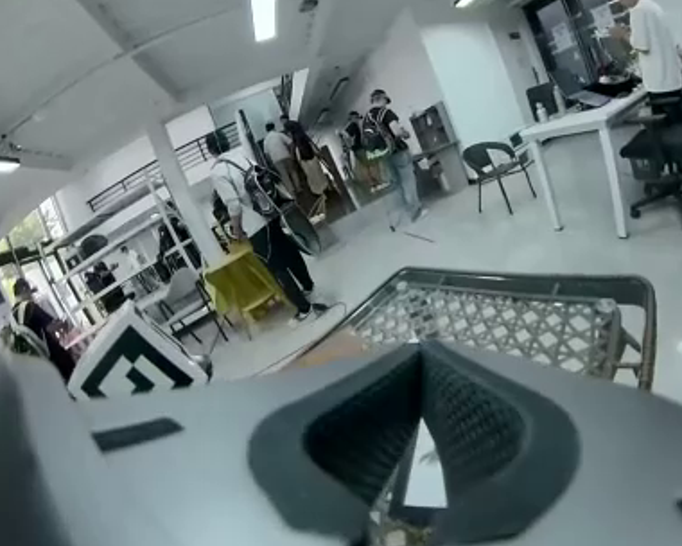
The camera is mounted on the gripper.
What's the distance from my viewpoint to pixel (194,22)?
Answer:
about 1.886 metres
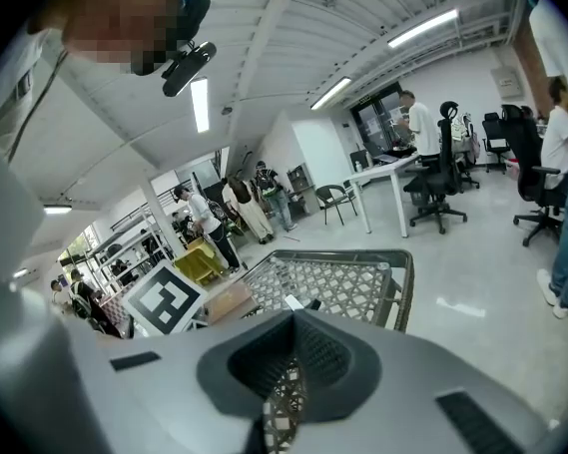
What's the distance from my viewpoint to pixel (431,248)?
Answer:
about 1.007 metres
